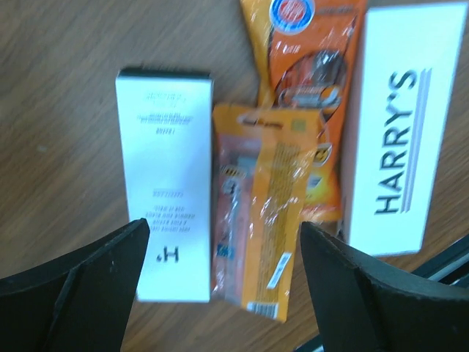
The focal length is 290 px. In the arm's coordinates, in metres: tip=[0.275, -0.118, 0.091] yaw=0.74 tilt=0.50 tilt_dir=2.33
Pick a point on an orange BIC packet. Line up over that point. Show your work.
Orange BIC packet: pixel (266, 146)
Spot straight below the gripper: (227, 185)
Offset right in the image ≈ 0.026 m
Offset up in the image ≈ 0.029 m
Image right, in the arm's axes = (cos(yaw), sin(yaw)) = (cos(0.74), sin(0.74)) = (0.738, 0.674)
Image up, in the arm's axes = (-sin(yaw), cos(yaw)) = (-0.674, 0.738)
Move = offset right × image right + offset up × image up = 0.026 × (0.738, 0.674) + 0.029 × (-0.674, 0.738) = (0.000, 0.039) m
New position = tip + move = (0.275, -0.118) + (0.000, 0.039) = (0.275, -0.079) m
Distance to move = √(0.000² + 0.039²) = 0.039 m
Lined up already (within 0.02 m)? 0.039 ≥ 0.02, so no
